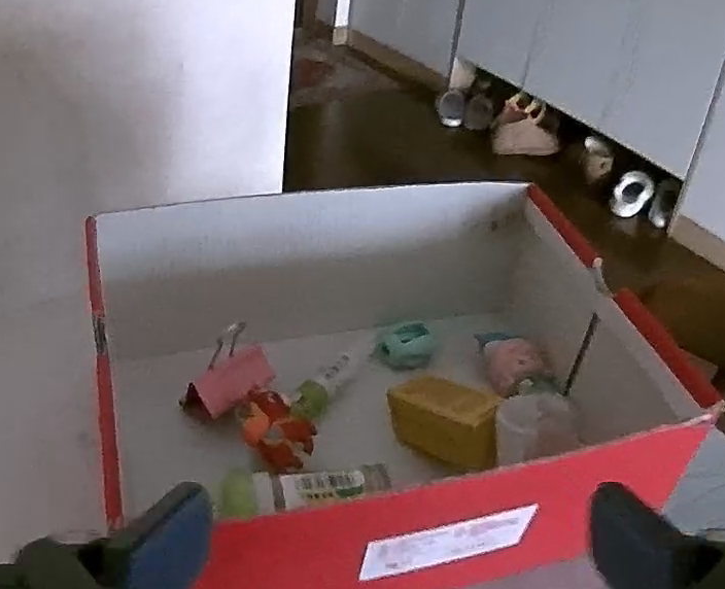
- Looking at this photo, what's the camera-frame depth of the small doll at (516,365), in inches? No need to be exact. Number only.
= 18
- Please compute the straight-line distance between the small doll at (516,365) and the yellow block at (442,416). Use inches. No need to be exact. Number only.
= 3
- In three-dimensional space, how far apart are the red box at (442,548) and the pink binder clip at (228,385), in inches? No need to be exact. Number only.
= 6
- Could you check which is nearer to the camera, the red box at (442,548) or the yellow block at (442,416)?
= red box
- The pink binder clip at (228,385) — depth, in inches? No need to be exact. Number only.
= 16
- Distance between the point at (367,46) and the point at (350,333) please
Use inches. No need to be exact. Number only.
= 103
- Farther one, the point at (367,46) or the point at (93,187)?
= point at (367,46)
